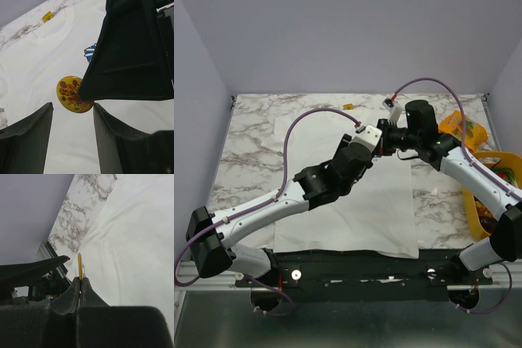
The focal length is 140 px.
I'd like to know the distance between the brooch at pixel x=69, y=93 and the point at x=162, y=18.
10.5 centimeters
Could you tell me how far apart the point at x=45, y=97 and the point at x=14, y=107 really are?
11.3 centimeters
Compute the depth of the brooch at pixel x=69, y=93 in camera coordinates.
15.0 centimeters
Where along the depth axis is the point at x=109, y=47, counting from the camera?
10.5 centimeters
